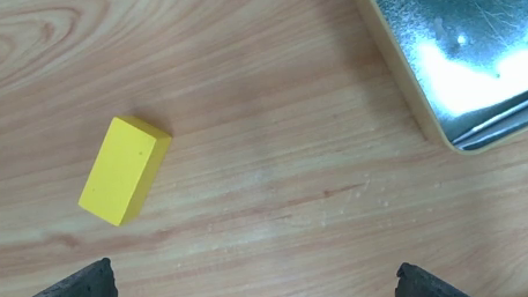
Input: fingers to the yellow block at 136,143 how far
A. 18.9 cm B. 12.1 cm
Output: B.
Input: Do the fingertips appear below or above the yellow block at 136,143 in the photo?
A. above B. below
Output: B.
